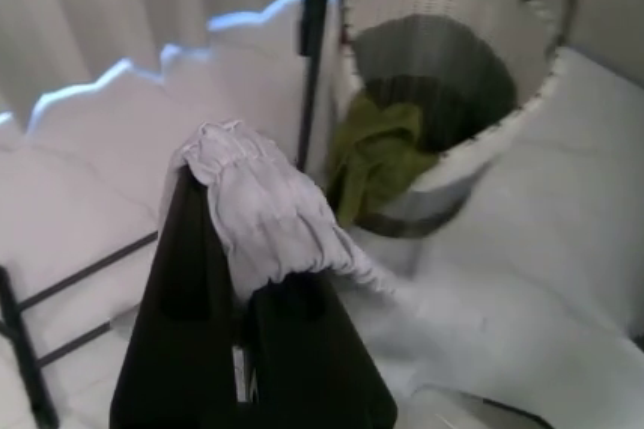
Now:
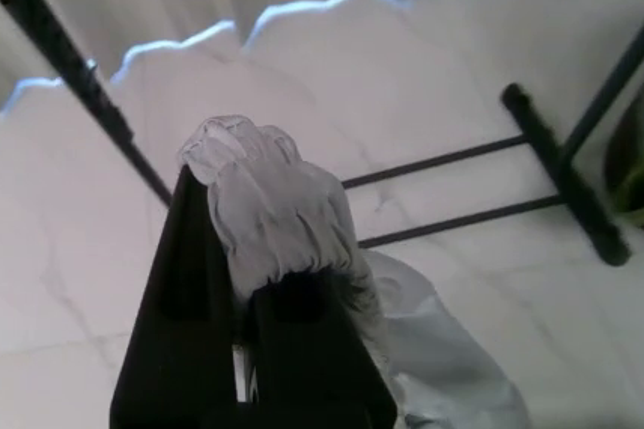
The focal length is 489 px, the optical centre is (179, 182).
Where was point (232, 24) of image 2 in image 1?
[10, 116]
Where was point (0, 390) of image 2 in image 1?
out of view
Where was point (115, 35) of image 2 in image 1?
out of view
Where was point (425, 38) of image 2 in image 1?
[181, 104]
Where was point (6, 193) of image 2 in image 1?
out of view
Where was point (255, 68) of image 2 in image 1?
[40, 153]
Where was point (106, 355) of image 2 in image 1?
out of view
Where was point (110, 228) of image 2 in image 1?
out of view
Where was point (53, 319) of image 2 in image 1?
out of view
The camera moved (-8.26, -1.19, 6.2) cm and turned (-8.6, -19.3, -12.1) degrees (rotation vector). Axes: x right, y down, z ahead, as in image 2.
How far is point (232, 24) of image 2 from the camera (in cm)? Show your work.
In image 1: (10, 116)
Lens distortion: small
With the camera's turn undone = (10, 116) rotated by (8.6, 19.3, 12.1) degrees = (202, 28)
Parallax in x = 202 - 232 = -30 px
Pixels from centre = 202 - 179 = 23 px
Depth = (focal length * move right - pixels from centre * move ahead) / parallax = (489 * (-8.26) - 23 * 6.2) / (-30) = (-4039.14 - 142.6) / (-30) = -4181.74 / (-30) = 139.4 cm
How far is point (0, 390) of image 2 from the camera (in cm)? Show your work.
In image 1: out of view, so can't triangulate
Estimated depth ≈ 108.7 cm
